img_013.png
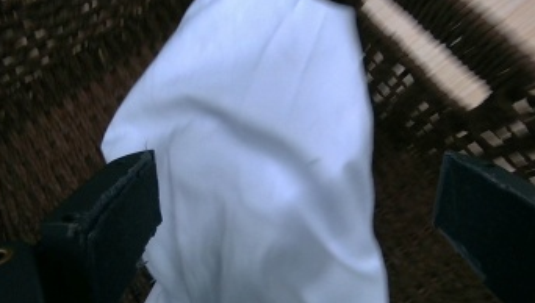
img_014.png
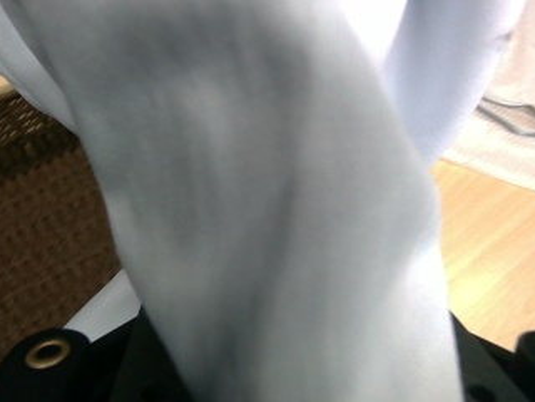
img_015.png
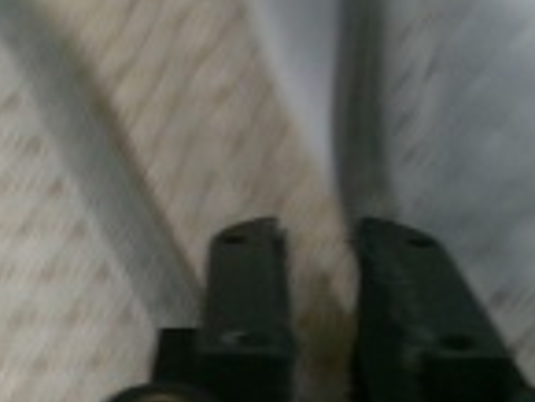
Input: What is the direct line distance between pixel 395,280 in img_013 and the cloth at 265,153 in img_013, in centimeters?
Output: 11.4 centimetres
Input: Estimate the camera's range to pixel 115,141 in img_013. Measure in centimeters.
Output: 23.6 centimetres
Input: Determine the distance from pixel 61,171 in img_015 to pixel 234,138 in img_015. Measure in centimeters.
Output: 3.2 centimetres
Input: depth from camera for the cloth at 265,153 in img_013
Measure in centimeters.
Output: 22.0 centimetres
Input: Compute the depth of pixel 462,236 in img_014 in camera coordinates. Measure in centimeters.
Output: 39.5 centimetres
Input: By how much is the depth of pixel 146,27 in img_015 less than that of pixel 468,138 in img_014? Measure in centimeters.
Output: 27.4 centimetres
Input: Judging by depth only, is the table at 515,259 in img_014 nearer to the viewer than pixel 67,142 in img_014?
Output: No
